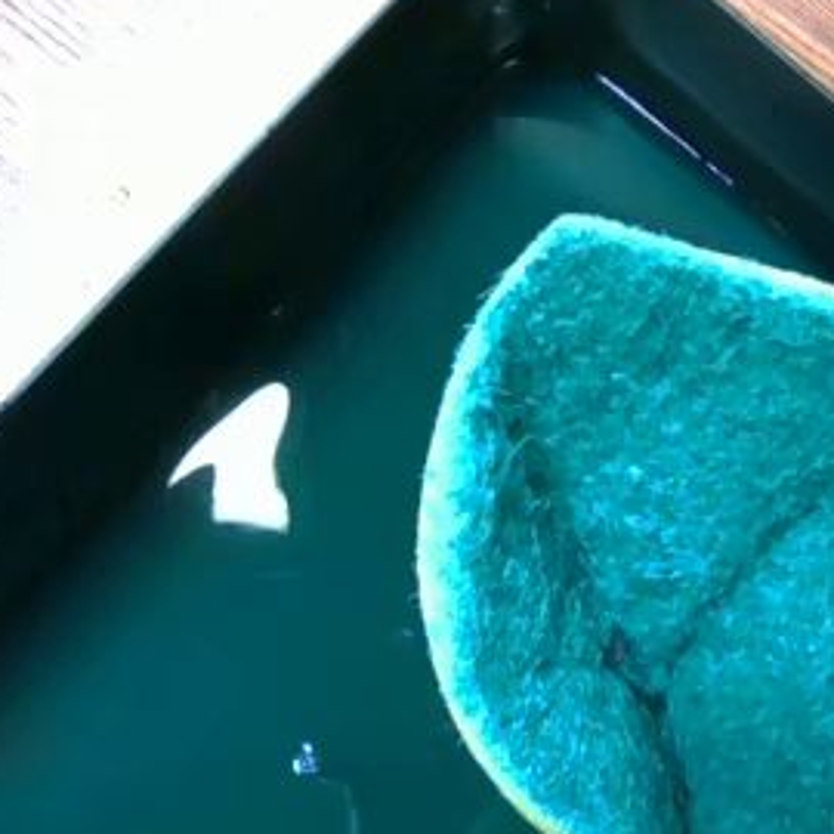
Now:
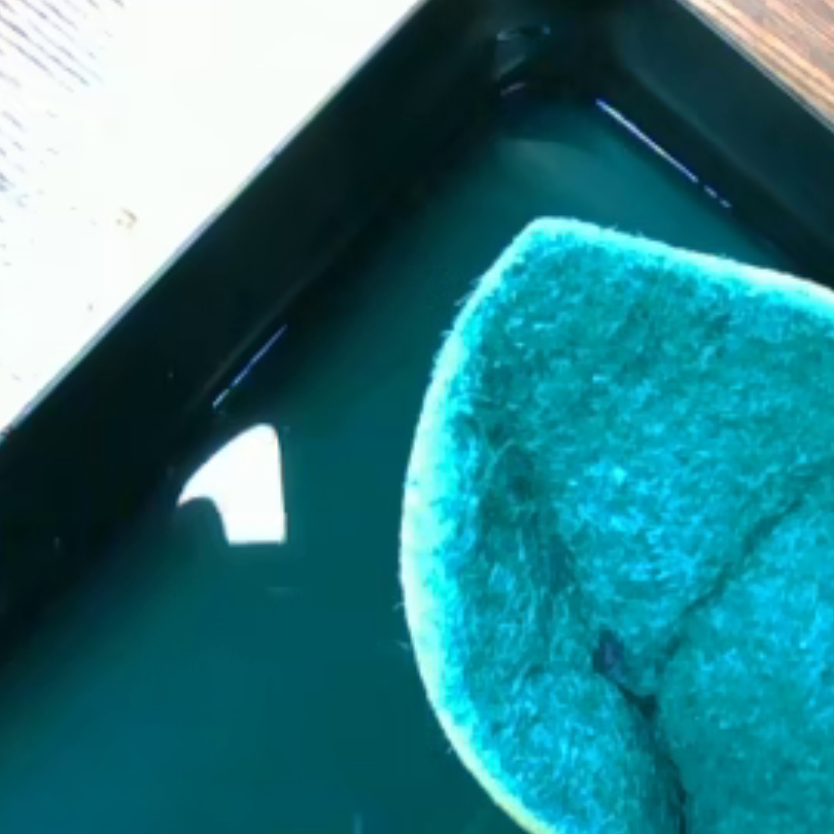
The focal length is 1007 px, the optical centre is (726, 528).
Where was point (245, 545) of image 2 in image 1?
[246, 530]
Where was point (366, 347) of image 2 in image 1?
[364, 326]
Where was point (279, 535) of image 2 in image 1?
[281, 521]
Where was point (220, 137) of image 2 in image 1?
[216, 113]
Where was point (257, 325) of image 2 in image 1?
[254, 303]
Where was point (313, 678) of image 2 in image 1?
[313, 659]
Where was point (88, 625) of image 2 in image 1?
[85, 606]
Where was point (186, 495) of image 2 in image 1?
[179, 474]
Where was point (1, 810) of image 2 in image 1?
[0, 793]
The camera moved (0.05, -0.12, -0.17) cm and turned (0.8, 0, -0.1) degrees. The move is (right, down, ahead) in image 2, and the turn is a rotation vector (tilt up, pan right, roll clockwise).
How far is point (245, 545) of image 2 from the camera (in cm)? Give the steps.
Match in image 1: (246, 530)
Lens distortion: small
Corrected for the turn = (246, 530) rotated by (-0.8, 0, 0.1) degrees = (246, 543)
Parallax in y = 543 - 545 = -2 px, too small to triangulate
Depth ≈ 18.9 cm
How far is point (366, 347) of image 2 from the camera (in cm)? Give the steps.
Match in image 1: (364, 326)
Lens distortion: small
Corrected for the turn = (364, 326) rotated by (-0.8, 0, 0.1) degrees = (365, 340)
Parallax in y = 340 - 347 = -7 px, too small to triangulate
Depth ≈ 19.7 cm
